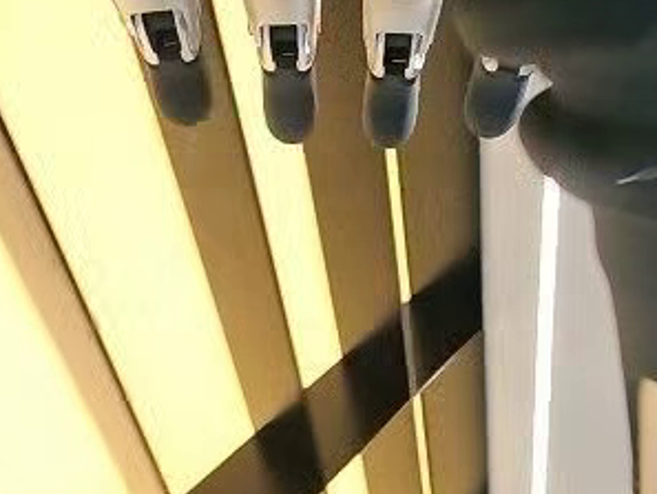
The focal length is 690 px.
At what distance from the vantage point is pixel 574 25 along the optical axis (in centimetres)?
6.6

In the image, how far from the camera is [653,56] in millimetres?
64

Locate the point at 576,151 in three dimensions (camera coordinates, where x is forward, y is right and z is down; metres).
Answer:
(0.076, 0.027, -0.010)

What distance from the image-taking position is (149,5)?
13.4cm

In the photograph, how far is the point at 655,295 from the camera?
0.081m

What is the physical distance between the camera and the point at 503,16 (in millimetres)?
71

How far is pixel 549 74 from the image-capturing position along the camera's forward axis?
7.4 centimetres

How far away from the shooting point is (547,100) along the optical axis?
79 mm

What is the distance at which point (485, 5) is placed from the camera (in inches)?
2.82

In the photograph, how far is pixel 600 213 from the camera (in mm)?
80
